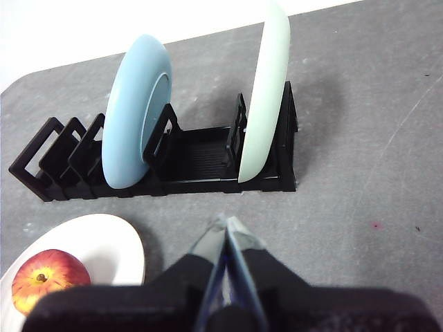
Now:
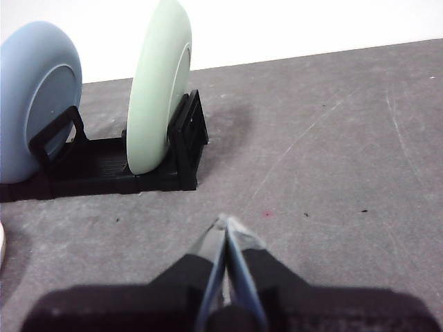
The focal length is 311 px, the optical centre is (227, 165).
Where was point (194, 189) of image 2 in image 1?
[294, 190]
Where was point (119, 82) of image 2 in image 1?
[190, 43]
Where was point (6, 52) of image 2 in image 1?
[120, 88]
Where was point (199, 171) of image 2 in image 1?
[294, 167]
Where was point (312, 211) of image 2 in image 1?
[424, 225]
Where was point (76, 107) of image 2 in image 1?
[170, 104]
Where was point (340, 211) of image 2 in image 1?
out of view
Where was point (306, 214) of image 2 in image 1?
[417, 228]
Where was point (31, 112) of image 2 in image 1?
[143, 131]
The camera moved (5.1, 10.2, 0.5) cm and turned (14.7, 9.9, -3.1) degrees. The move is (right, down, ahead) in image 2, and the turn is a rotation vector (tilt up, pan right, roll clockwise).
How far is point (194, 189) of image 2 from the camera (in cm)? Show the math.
In image 1: (294, 190)
Lens distortion: small
Corrected for the turn = (294, 190) rotated by (-14.7, -9.9, 3.1) degrees = (237, 275)
Parallax in y = 275 - 189 = 86 px
Pixels from centre = 275 - 165 = 110 px
Depth = (focal length · move down - pixels from centre · move ahead) / parallax = (311 · 10.2 - 110 · 0.5) / 86 = (3172.2 - 55) / 86 = 3117.2 / 86 = 36.2 cm
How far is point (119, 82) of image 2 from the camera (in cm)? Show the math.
In image 1: (190, 43)
Lens distortion: small
Corrected for the turn = (190, 43) rotated by (-14.7, -9.9, 3.1) degrees = (142, 123)
Parallax in y = 123 - 82 = 41 px
Pixels from centre = 123 - 165 = -42 px
Depth = (focal length · move down - pixels from centre · move ahead) / parallax = (311 · 10.2 - (-42) · 0.5) / 41 = (3172.2 - (-21)) / 41 = 3193.2 / 41 = 77.9 cm
